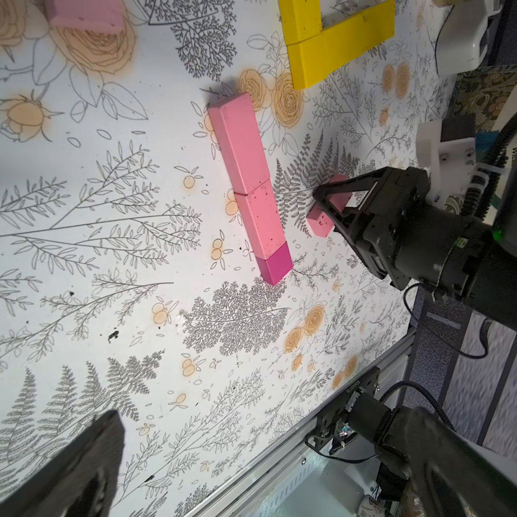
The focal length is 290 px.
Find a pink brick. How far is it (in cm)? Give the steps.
Pixel: (275, 268)
Endpoints: (261, 274), (290, 258)
Size in pixels = √((290 - 261)² + (274 - 258)²) = 33 px
True size ≈ 3.2 cm
Depth = focal length × true size / size in pixels = 290 × 3.2 / 33 = 28.1 cm
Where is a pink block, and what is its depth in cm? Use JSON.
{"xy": [229, 113], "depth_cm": 19.2}
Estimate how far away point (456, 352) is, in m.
0.671
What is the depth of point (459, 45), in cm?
38.6
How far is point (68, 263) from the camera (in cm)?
16.3
